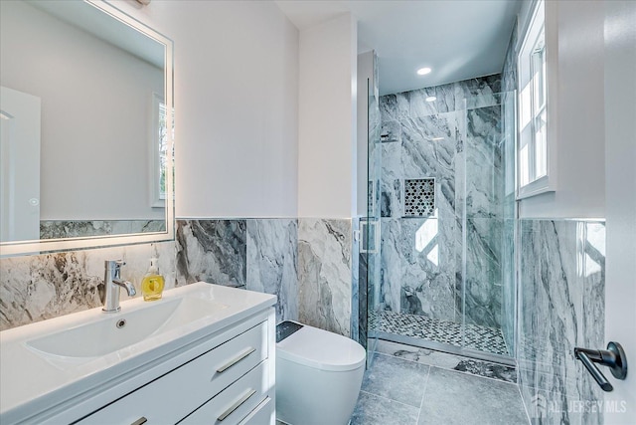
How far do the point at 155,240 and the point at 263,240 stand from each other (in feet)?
2.27

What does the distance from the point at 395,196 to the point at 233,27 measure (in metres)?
2.35

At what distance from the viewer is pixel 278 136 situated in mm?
1960

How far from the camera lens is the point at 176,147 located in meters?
1.28

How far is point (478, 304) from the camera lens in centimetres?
280

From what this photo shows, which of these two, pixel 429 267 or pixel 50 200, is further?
pixel 429 267

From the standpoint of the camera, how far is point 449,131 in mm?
3006

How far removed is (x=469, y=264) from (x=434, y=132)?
4.69ft

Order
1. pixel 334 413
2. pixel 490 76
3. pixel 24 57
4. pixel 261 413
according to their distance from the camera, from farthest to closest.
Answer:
pixel 490 76 > pixel 334 413 > pixel 261 413 > pixel 24 57

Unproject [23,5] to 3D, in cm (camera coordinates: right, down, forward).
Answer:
(-87, -61, 84)

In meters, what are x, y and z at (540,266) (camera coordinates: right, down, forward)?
(1.06, 0.26, 1.36)

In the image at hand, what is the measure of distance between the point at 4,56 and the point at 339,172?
5.25ft

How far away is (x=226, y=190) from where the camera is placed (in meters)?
1.53

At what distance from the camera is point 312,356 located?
1.40m

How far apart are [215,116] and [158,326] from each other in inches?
39.9

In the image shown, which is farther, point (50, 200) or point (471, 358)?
point (471, 358)

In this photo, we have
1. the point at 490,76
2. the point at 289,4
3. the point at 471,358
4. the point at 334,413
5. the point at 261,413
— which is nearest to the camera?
the point at 261,413

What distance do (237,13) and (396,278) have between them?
2852 mm

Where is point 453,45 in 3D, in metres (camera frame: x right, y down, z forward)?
(1.13, -1.39, 2.37)

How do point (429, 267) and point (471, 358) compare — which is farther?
point (429, 267)

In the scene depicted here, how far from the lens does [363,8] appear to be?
76.7 inches

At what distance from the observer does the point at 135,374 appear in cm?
65

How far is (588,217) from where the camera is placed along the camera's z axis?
2.73ft
